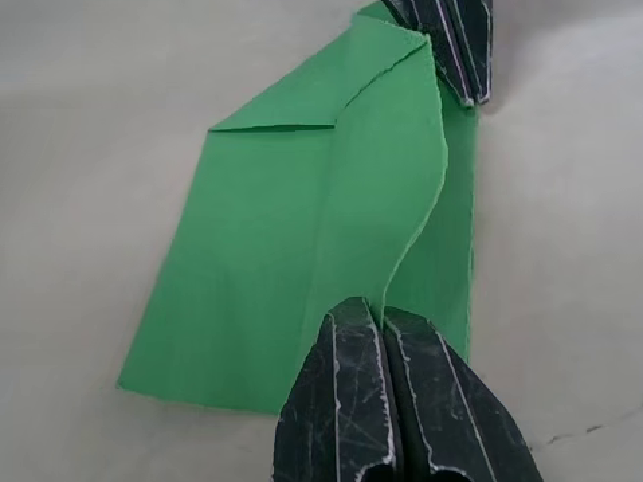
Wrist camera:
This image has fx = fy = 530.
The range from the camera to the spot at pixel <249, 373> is 11.2 centimeters.
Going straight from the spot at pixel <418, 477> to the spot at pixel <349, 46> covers 12.2 centimeters.
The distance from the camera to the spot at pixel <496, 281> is 10.8 centimeters.
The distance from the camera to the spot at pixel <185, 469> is 10.5 centimeters.
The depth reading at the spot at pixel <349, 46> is 14.9 centimeters.
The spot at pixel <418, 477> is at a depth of 5.7 centimeters.
